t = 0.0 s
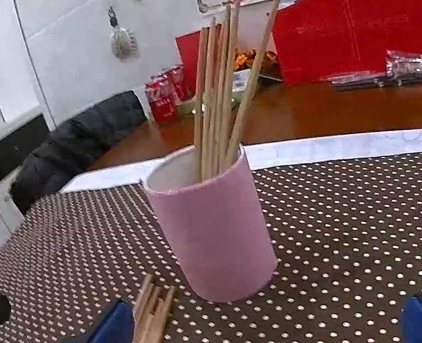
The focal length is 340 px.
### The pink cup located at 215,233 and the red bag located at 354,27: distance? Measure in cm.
Looks like 70.2 centimetres.

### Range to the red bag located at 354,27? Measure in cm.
Maybe 70.7 centimetres.

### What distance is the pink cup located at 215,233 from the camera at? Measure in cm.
Approximately 23.3 centimetres.

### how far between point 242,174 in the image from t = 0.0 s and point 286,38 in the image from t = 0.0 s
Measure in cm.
approx 67.5 centimetres

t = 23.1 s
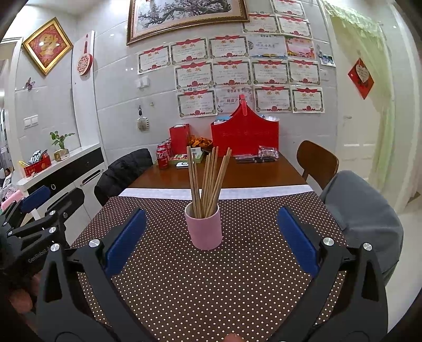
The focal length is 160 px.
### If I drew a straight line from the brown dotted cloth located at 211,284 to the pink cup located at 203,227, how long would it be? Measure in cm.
It comes to 13.4 centimetres.

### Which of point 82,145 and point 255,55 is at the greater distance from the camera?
I'd go with point 82,145.

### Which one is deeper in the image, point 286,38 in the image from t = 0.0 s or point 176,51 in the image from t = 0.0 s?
Point 176,51 in the image from t = 0.0 s is further.

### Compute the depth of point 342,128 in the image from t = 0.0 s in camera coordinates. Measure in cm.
Maybe 49.8 centimetres.

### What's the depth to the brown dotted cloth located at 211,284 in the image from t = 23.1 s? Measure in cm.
27.3 centimetres from the camera.

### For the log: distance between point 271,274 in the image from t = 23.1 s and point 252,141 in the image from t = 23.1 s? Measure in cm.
Estimated: 77.9 centimetres.

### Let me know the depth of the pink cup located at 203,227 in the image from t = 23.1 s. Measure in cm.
I'd say 33.9 centimetres.

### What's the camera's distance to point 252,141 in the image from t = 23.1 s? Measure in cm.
Approximately 94.8 centimetres.

